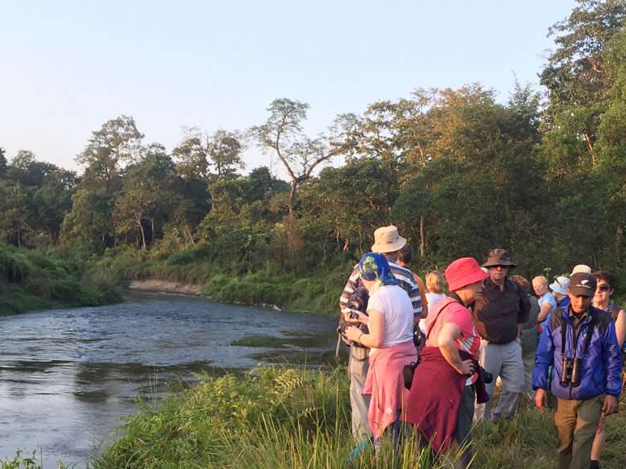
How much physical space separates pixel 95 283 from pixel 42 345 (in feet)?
56.3

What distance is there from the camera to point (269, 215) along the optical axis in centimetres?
4738

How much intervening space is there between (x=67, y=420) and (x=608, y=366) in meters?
7.78

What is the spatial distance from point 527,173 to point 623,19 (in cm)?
1184

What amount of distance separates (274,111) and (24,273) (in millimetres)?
21613

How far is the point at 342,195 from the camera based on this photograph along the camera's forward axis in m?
33.9

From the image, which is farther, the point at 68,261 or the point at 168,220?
the point at 168,220

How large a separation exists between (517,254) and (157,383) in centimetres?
1290

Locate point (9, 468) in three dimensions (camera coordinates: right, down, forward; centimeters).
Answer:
(-226, 175, 552)

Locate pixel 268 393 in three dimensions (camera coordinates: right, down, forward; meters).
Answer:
(-0.39, 1.42, 6.42)

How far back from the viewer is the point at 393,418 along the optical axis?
456 cm

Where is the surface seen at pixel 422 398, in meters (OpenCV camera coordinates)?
(0.65, 0.97, 4.20)

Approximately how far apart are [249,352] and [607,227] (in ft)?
42.0

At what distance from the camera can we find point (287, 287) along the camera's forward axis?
35927mm

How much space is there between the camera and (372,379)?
4780 millimetres

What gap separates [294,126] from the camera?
4780 cm

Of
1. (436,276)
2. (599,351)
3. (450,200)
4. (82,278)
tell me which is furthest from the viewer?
(82,278)

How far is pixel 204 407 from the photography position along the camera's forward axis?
6408 mm

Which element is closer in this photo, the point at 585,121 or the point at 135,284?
the point at 585,121

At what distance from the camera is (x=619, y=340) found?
17.8 ft

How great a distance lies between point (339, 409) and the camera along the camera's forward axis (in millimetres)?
6214

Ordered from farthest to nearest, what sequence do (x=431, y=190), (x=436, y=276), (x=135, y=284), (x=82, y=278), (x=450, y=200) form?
(x=135, y=284)
(x=82, y=278)
(x=431, y=190)
(x=450, y=200)
(x=436, y=276)

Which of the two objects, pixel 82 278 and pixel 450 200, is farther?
pixel 82 278
